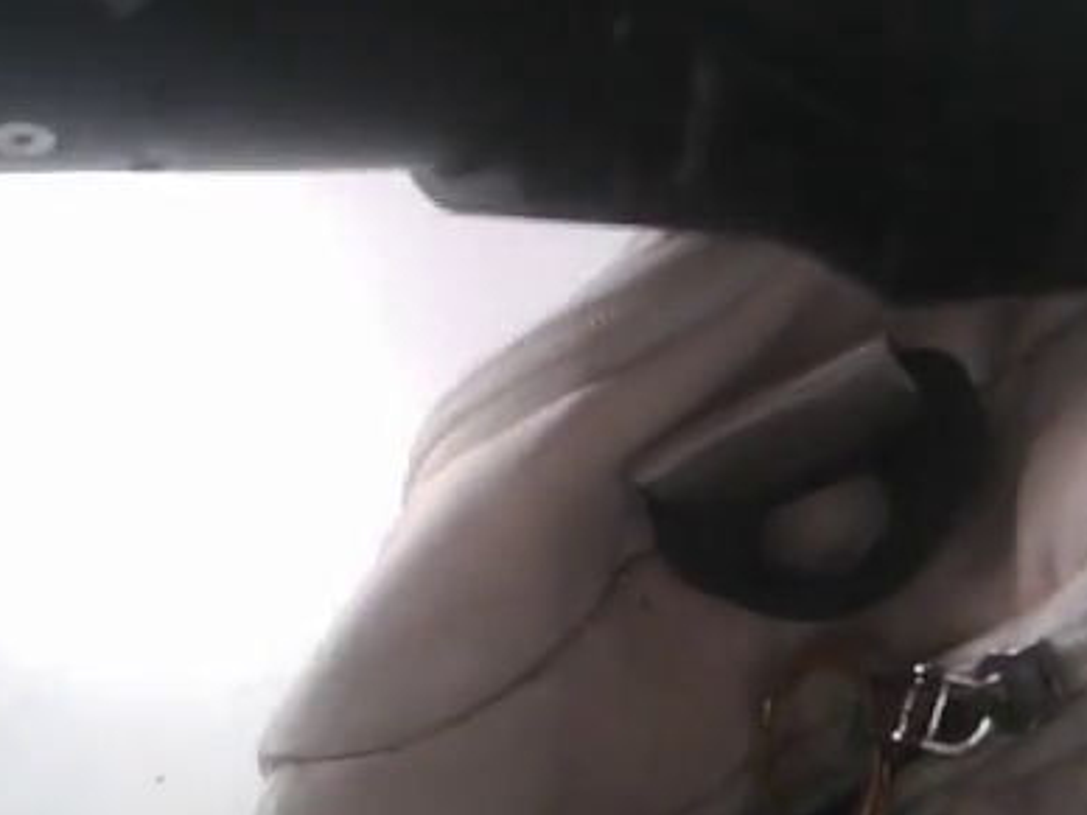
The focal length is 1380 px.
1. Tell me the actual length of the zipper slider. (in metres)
About 0.019 m
